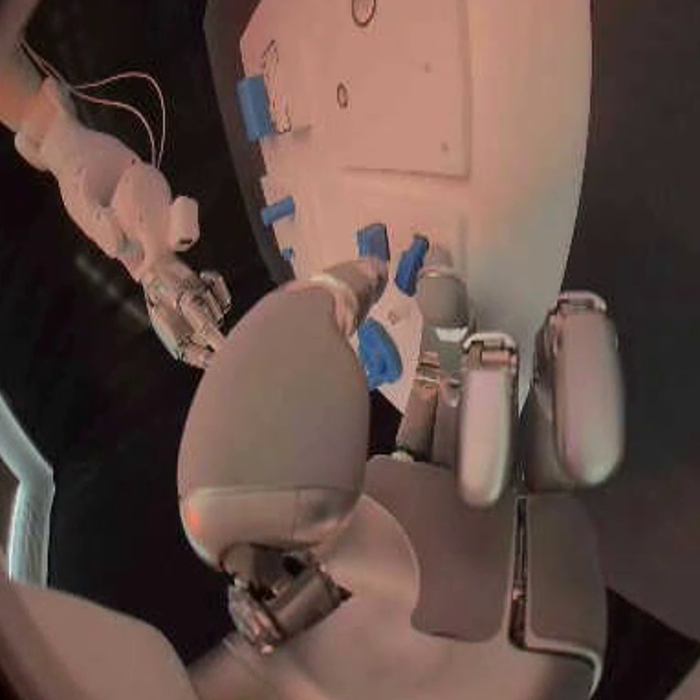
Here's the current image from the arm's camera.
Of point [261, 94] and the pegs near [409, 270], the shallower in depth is the pegs near [409, 270].
